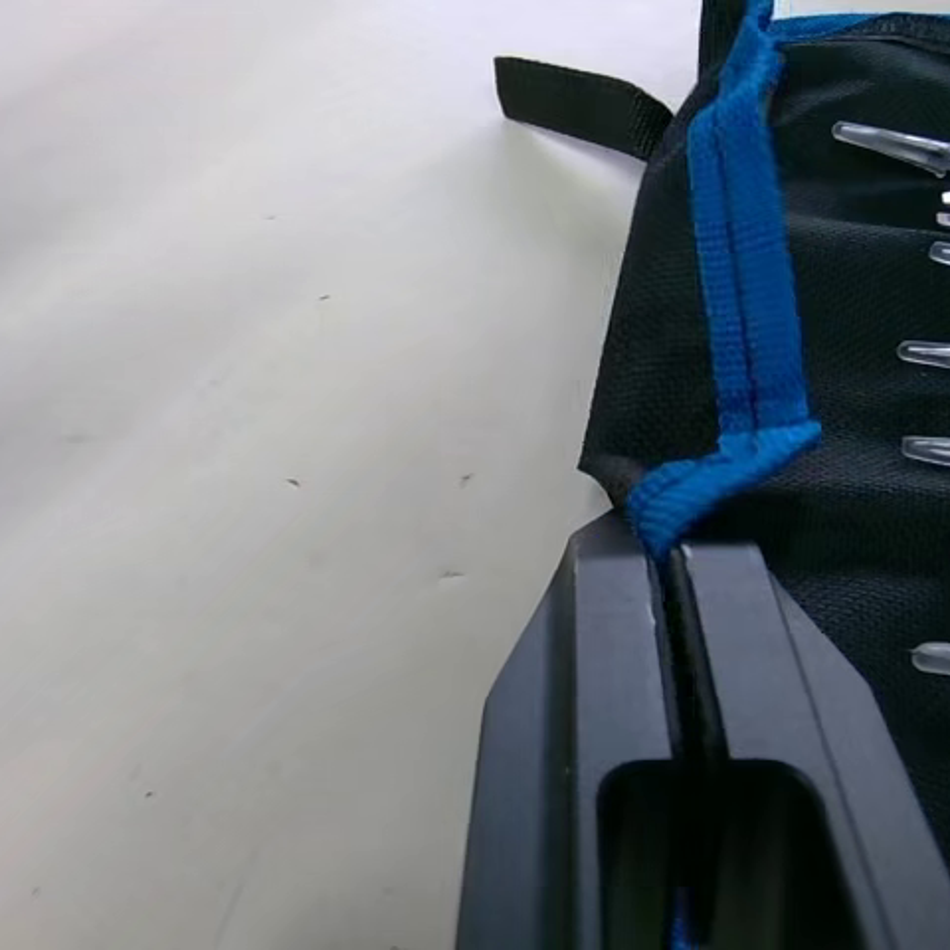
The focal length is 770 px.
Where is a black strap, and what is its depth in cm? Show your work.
Pixel: (592, 107)
Edges: (569, 135), (588, 74)
Apparent size = √((588 − 569)² + (135 − 74)²) = 64 px
Real size ≈ 1.4 cm
Depth = focal length × real size / apparent size = 770 × 1.4 / 64 = 16.8 cm
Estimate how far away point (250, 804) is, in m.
0.105
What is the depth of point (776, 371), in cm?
10.9
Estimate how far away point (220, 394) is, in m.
0.150
